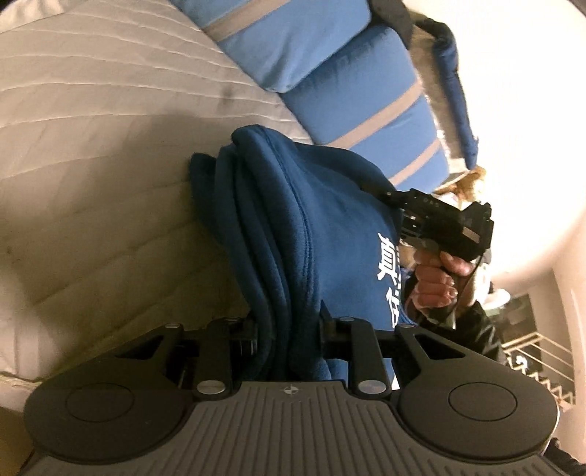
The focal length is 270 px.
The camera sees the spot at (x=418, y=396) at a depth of 5.3 centimeters.
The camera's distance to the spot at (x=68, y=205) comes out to 13.8 centimeters.
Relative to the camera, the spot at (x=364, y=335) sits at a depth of 8.8 centimeters.
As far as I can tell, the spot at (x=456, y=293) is 30.0 centimeters from the camera.
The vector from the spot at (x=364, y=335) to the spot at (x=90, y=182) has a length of 20.0 centimeters.
